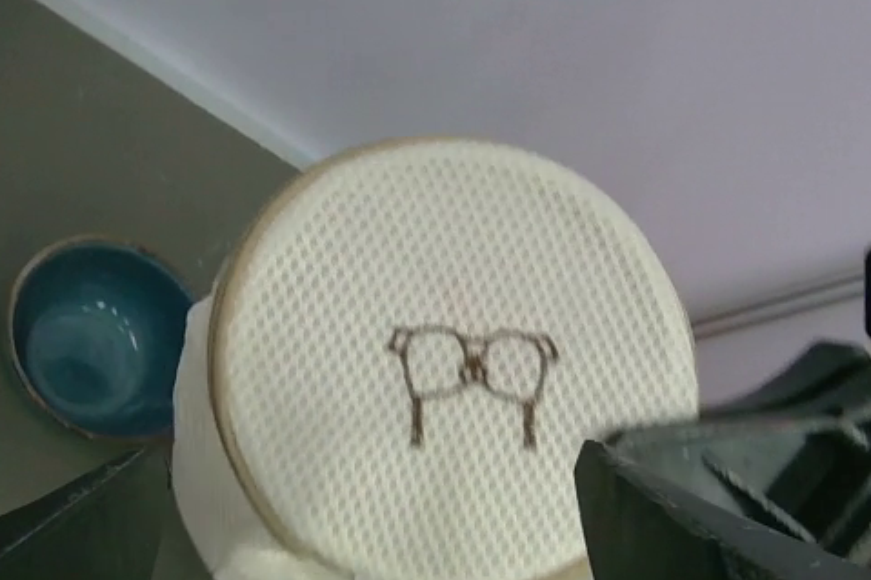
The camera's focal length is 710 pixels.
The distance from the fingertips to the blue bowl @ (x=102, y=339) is forty-two centimetres.
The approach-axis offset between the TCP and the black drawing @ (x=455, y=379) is six centimetres.
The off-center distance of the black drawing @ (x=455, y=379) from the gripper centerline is three centimetres to the right.
